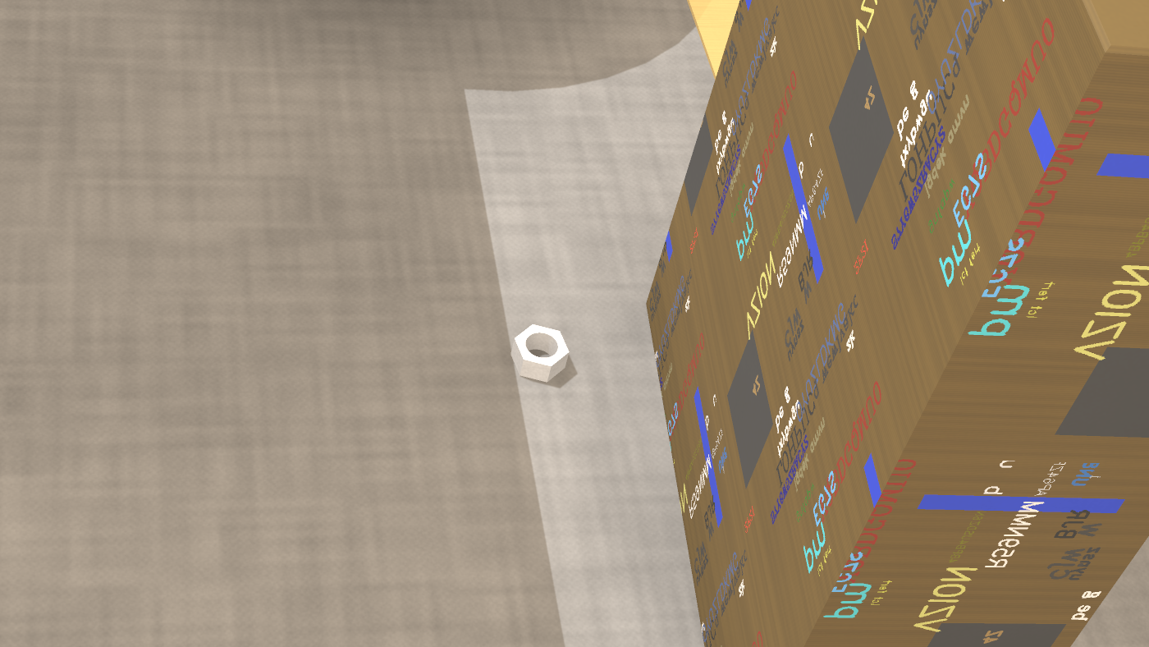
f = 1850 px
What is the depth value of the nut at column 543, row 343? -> ~19.3 in
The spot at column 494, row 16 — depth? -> ~22.9 in
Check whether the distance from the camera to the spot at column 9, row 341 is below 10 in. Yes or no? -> No
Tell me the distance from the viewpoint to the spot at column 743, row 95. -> ~16.7 in
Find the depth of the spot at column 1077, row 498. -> ~13.3 in
